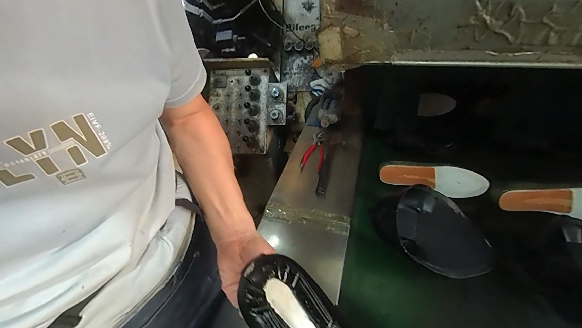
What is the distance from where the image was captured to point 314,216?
640 mm

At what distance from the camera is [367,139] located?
91.9 cm

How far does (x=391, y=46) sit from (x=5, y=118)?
44.1cm

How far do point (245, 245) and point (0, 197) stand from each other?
9.42 inches

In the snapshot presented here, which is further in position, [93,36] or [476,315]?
[476,315]

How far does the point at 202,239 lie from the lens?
1.324 ft

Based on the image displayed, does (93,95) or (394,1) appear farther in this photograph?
(394,1)

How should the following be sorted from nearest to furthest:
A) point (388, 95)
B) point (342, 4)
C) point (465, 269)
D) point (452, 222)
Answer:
1. point (342, 4)
2. point (465, 269)
3. point (452, 222)
4. point (388, 95)

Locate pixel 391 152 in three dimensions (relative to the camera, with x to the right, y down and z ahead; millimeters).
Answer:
(353, -39, 876)

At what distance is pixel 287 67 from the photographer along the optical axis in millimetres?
1253

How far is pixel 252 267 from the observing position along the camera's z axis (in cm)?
24.4

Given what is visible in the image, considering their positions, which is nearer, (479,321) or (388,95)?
(479,321)

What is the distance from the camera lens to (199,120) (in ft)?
1.269

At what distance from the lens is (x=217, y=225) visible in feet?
1.187

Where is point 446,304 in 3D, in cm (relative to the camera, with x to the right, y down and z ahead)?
(31.3, 28.4, 50.1)

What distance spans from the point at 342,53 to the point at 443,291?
0.513 metres

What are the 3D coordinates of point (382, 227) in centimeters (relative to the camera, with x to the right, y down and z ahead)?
(21.3, 14.8, 57.8)

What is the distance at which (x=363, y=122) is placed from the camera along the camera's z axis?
2.988 feet

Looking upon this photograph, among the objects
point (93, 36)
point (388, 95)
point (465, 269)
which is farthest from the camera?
point (388, 95)

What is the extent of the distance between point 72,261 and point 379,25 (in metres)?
0.469

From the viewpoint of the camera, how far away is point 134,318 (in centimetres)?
30.1

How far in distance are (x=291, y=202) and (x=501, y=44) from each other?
520 mm

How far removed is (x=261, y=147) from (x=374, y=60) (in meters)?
0.602
